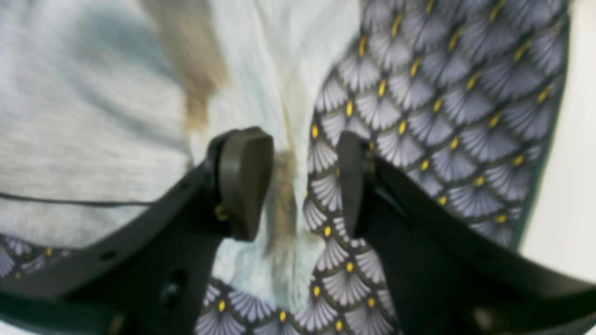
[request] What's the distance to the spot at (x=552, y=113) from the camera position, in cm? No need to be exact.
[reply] ~18 centimetres
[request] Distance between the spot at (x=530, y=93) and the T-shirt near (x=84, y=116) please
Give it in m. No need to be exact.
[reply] ~0.29 metres
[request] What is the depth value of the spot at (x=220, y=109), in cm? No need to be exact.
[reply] ~16 centimetres
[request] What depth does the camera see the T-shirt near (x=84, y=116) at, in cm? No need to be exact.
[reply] ~15 centimetres
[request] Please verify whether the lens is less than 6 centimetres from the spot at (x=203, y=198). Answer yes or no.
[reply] no
